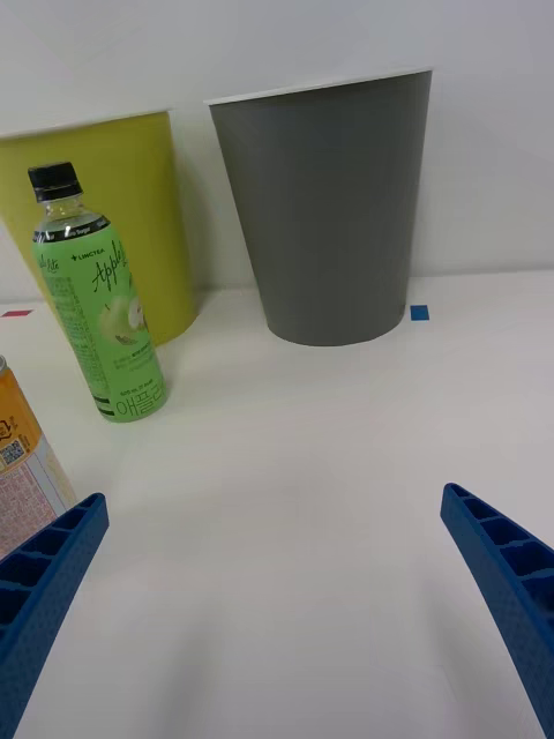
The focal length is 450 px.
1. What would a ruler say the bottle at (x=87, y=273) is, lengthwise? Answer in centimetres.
20.3
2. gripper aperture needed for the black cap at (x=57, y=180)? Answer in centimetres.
2.8
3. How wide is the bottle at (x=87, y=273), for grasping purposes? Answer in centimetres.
5.8
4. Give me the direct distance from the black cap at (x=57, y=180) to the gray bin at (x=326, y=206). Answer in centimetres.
20.5
